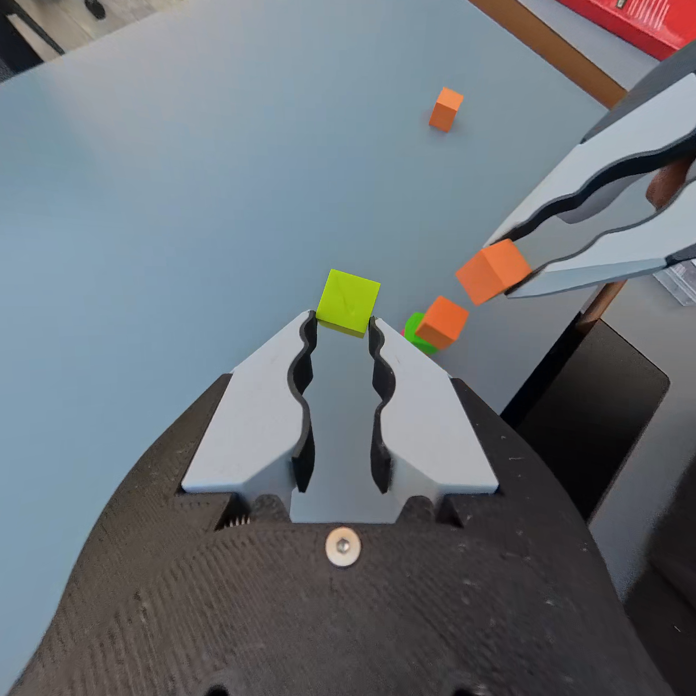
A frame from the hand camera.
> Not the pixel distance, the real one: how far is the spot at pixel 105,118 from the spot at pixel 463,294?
Close to 406 mm.
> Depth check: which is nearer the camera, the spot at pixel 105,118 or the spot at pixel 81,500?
The spot at pixel 81,500, I think.
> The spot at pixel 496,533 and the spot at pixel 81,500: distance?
I'd say 289 mm.
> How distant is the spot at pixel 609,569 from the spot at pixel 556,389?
The distance is about 154 mm.
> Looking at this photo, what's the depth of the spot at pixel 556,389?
Maybe 283 mm.
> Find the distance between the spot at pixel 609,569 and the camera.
Close to 249 mm.
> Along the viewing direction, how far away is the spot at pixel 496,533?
Around 56 mm.
